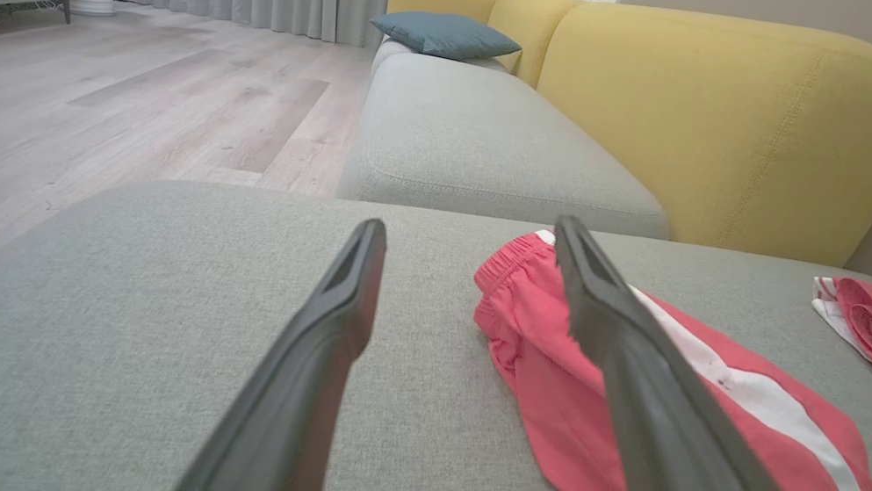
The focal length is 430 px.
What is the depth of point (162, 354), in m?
0.242
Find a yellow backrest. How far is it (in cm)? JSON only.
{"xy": [758, 116], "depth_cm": 65.3}
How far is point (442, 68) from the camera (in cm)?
132.6
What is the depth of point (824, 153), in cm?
63.0
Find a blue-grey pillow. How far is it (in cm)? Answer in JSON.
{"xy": [453, 37], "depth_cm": 166.3}
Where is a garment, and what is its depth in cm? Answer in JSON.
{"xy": [801, 435], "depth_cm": 20.7}
